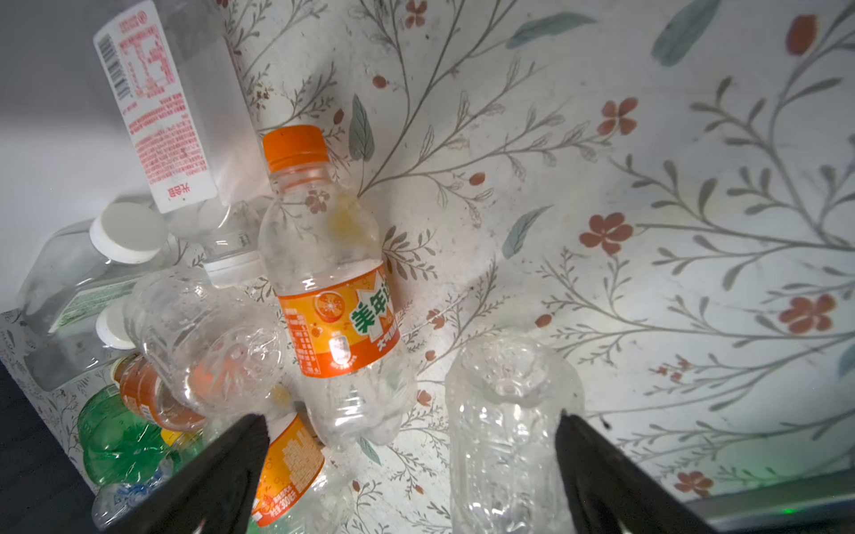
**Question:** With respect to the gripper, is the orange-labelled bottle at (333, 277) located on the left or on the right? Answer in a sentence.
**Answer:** To bring the tool in line with the orange-labelled bottle at (333, 277), nudge it left.

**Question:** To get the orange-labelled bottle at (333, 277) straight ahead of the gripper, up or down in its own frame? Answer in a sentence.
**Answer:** In the end effector's frame, pointing straight at the orange-labelled bottle at (333, 277) requires the gripper to move up.

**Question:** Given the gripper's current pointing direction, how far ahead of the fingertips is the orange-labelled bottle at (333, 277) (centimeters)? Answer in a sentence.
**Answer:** Along where the gripper points, the separation between its tips and the orange-labelled bottle at (333, 277) is 5.2 centimeters.

